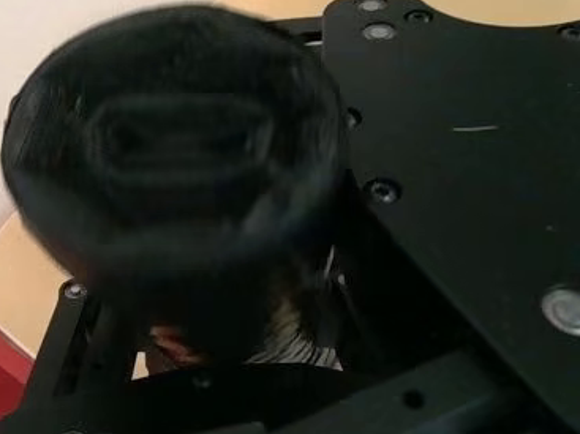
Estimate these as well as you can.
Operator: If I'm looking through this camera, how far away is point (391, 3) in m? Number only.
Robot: 0.118
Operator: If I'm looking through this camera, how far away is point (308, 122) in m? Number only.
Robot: 0.085
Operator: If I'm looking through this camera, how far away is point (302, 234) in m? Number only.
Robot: 0.082
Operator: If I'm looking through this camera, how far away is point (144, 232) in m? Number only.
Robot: 0.077
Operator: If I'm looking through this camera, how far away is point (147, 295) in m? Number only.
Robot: 0.080
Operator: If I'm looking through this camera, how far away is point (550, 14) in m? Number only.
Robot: 0.400
